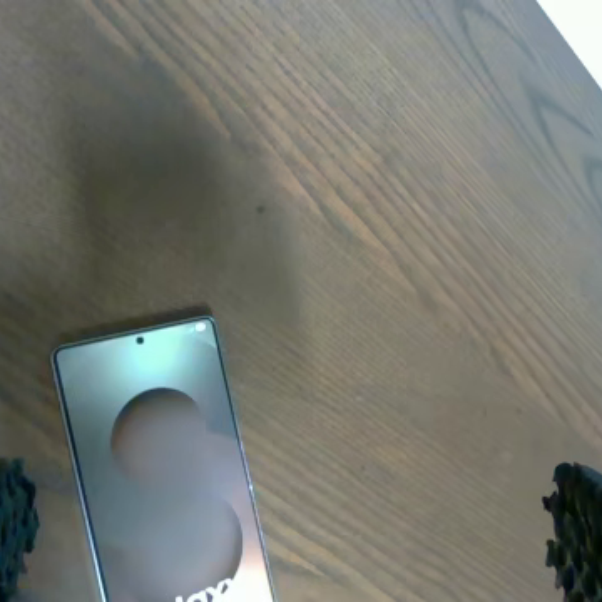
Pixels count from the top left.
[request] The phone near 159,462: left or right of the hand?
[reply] To center on the phone near 159,462, the arm must translate left.
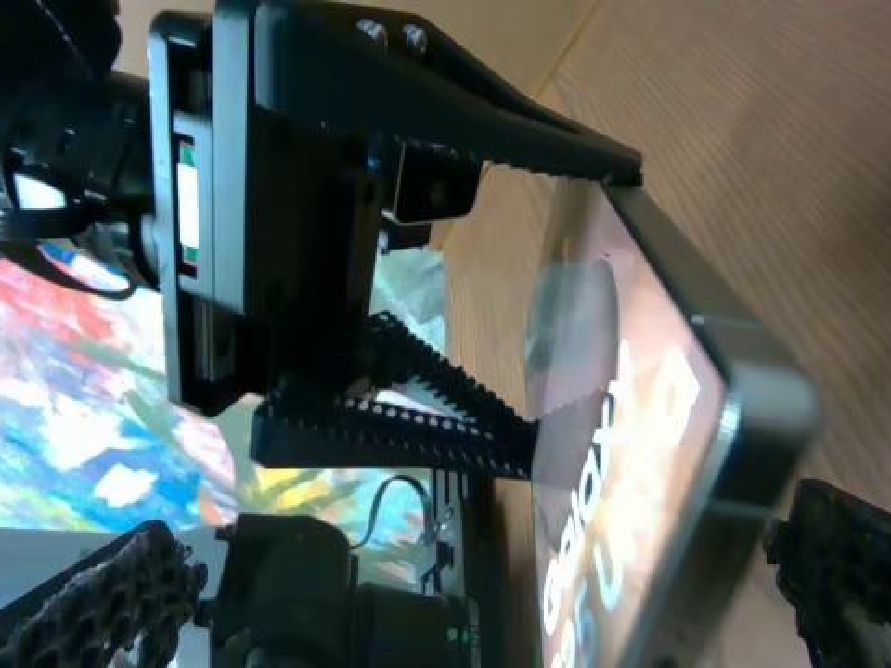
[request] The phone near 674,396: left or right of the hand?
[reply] To center on the phone near 674,396, the arm must translate right.
